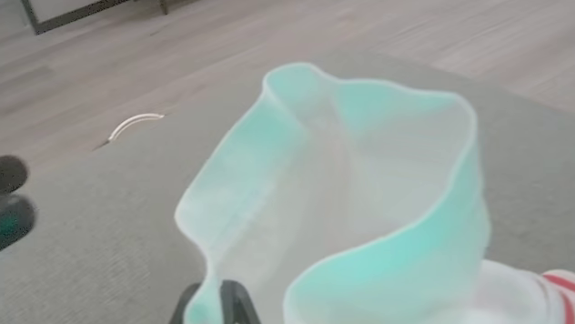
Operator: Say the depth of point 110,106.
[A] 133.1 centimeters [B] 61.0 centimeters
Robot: A
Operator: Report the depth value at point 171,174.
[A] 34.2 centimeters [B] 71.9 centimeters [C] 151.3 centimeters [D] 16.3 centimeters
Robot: A
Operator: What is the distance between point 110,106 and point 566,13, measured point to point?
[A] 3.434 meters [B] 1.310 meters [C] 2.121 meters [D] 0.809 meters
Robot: B
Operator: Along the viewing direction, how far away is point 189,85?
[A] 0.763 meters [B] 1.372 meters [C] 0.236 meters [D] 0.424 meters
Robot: B
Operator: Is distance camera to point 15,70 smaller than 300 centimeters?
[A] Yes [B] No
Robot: A
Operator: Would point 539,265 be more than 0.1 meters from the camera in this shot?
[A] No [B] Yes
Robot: B
